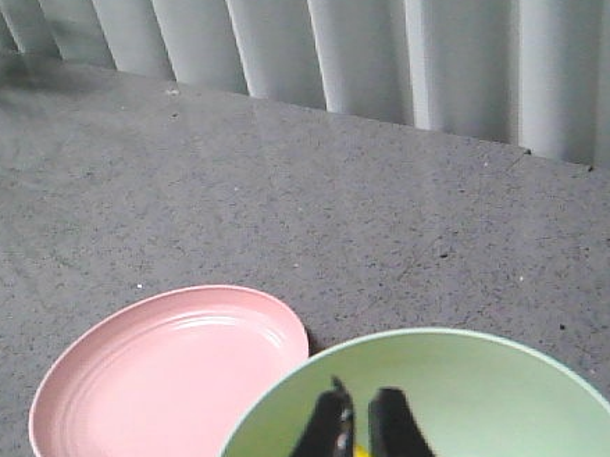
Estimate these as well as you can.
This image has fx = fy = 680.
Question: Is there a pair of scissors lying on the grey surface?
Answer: No, there isn't.

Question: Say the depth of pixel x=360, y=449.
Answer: about 3.5 inches

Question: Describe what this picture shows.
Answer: A pink dish and a pale green dish sit on a speckled grey surface, with a blurry dark and yellow shape at the bottom and a ridged, light grey backdrop behind.

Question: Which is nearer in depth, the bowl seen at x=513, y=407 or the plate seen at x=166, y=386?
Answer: the bowl

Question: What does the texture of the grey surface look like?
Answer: Rough and speckled

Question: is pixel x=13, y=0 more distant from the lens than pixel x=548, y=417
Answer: yes

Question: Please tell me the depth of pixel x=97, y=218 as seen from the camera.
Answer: about 29.9 inches

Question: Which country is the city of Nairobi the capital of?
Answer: Kenya

